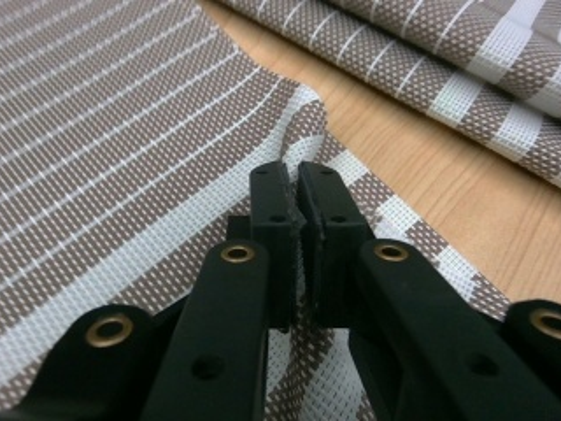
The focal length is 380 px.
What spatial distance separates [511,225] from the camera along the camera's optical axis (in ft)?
0.42

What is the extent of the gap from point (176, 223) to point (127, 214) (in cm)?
1.4

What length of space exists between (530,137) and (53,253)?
148 mm

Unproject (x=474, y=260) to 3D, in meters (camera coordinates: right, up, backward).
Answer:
(0.060, -0.016, -0.120)

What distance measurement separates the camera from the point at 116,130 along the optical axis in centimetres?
11.9

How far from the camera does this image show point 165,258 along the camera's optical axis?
9.9 cm

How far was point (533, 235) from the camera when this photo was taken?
0.13 m

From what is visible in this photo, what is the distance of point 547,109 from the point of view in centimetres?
12.6

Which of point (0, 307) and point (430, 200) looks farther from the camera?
point (430, 200)

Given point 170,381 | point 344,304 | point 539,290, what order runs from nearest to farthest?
point 170,381 < point 344,304 < point 539,290

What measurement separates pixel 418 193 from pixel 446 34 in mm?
54

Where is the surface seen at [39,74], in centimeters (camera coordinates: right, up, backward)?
(-8.5, 4.8, -13.0)

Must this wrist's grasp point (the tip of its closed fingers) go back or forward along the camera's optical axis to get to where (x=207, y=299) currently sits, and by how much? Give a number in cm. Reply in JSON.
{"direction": "back", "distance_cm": 4.6}

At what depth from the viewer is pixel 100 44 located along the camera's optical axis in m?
0.14

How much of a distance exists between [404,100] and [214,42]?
0.08 m

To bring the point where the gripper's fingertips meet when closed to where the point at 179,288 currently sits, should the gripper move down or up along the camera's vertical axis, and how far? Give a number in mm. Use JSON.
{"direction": "down", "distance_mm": 24}

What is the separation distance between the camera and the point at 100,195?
0.10 meters

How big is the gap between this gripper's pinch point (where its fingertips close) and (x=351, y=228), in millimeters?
32

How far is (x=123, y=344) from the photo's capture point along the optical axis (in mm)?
57

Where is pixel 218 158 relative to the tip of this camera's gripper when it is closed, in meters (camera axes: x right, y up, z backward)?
(-0.020, 0.011, -0.009)

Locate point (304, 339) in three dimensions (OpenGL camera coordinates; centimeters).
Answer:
(0.6, -3.1, -9.1)

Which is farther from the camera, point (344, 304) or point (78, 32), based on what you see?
point (78, 32)

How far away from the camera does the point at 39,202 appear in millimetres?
102

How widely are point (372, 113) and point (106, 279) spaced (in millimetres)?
107

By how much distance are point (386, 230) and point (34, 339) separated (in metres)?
0.09

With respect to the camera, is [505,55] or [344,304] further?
[505,55]

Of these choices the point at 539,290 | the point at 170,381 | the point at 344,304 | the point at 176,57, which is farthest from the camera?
the point at 176,57
